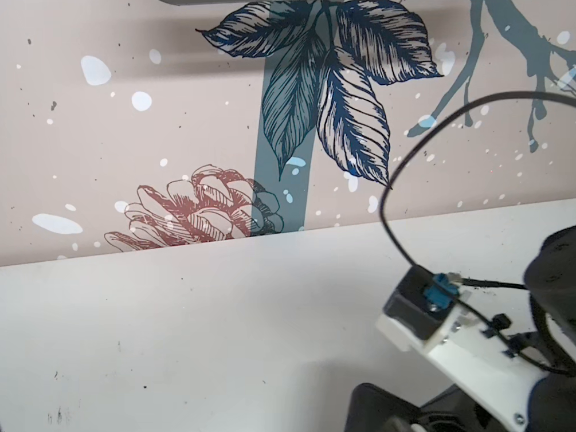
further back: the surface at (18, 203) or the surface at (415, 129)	The surface at (415, 129).
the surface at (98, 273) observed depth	18.7 inches.
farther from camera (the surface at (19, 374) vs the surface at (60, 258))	The surface at (60, 258).
